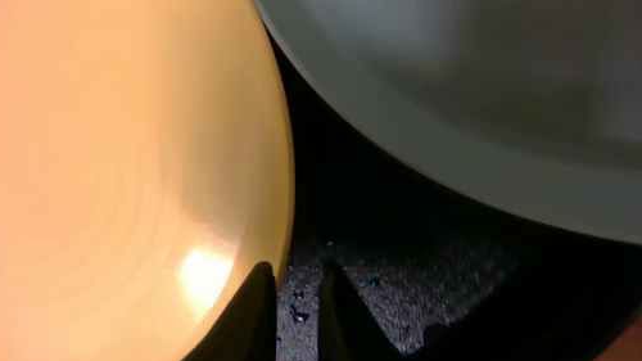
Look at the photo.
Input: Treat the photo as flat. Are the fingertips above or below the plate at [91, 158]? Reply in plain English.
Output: The fingertips appear below the plate at [91, 158] in the photo.
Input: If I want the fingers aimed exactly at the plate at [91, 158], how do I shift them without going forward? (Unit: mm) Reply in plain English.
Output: You'd go 59 mm left and 17 mm up.
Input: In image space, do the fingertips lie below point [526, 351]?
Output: No.
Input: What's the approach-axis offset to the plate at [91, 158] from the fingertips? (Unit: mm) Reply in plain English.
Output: 37 mm along the approach axis.
